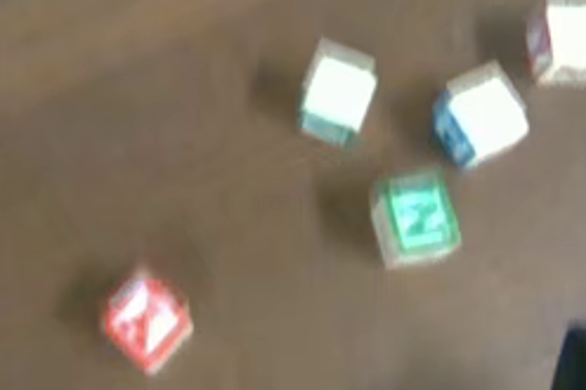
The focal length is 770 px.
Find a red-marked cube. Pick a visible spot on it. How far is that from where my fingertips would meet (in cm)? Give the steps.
Where the fingertips would meet: at (177, 374), depth ≈ 9.5 cm
Red-marked cube: at (147, 320), depth ≈ 34.3 cm
Ahead = object depth − fingertip depth = 34.3 − 9.5 = 24.8 cm
Right of the fingertips ≈ -1.6 cm
Down from the fingertips ≈ 6.4 cm
Total distance = √(ahead² + right² + down²) = √(24.8² + (-1.6)² + 6.4²) = 25.7 cm
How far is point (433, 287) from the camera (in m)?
0.375
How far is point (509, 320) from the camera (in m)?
0.367
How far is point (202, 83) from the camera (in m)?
0.425
